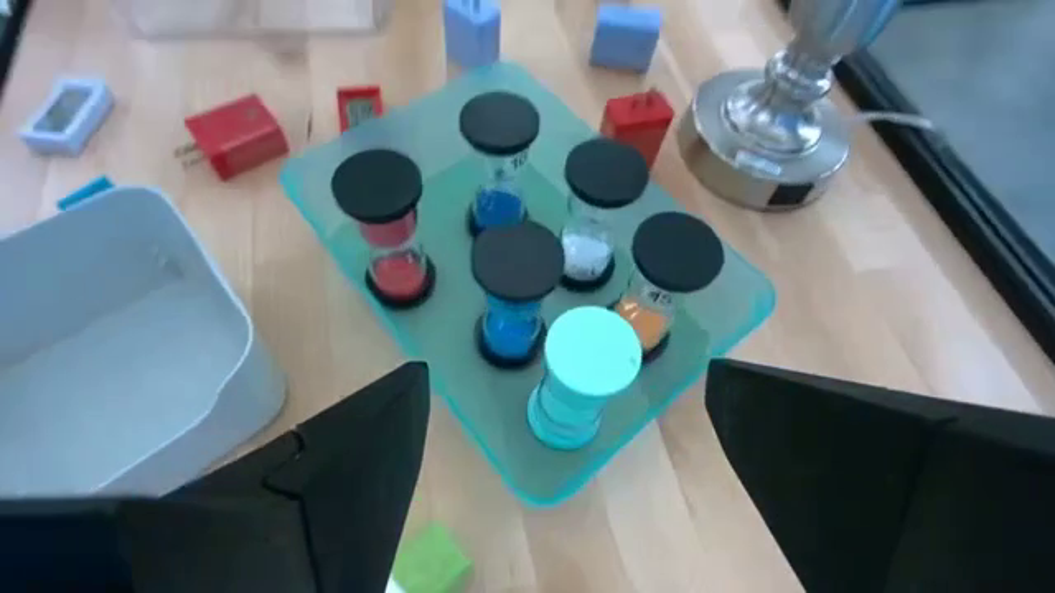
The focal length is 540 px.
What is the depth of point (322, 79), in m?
0.456
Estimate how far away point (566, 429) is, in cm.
29.8
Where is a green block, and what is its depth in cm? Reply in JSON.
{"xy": [434, 565], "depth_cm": 25.3}
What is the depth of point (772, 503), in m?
0.086
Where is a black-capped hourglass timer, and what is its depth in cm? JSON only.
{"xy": [375, 182], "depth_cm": 27.7}
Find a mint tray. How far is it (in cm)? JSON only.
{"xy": [485, 392], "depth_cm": 33.1}
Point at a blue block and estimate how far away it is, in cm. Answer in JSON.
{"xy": [620, 51], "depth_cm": 47.5}
